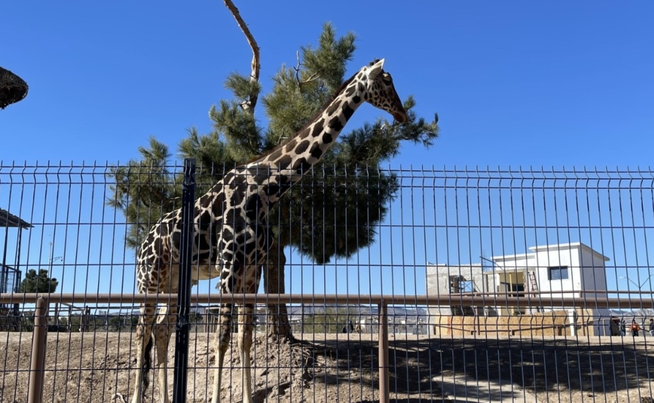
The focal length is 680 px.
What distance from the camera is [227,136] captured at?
11.3 m

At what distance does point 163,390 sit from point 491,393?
437cm

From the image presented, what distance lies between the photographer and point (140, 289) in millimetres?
8247

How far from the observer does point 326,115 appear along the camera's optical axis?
8.37 meters

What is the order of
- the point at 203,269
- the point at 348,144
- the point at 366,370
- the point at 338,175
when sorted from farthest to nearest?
the point at 348,144, the point at 366,370, the point at 203,269, the point at 338,175

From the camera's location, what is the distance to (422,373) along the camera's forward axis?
9.91 m

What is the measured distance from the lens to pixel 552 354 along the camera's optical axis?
10.9m

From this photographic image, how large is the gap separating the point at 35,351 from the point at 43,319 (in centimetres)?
25

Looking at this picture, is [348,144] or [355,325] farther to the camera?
[348,144]

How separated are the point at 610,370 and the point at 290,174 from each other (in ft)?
19.9

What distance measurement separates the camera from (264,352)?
9.95 metres

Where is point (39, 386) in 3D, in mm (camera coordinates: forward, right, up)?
(5106, -2197, -1415)

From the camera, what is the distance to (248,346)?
22.0 feet

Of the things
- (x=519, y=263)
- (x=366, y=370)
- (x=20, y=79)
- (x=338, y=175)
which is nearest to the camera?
(x=338, y=175)

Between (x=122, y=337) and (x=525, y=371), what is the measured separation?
6.05m

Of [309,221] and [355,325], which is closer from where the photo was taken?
[355,325]

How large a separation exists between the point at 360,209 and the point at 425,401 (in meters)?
3.10

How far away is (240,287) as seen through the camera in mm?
7257

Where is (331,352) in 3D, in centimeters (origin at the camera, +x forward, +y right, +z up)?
(1054, 7, -235)

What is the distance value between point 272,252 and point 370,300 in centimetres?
592

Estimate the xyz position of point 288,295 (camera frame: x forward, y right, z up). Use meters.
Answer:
(5.29, -0.30, -0.74)

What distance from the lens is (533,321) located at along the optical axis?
1452cm

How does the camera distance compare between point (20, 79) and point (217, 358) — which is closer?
point (217, 358)
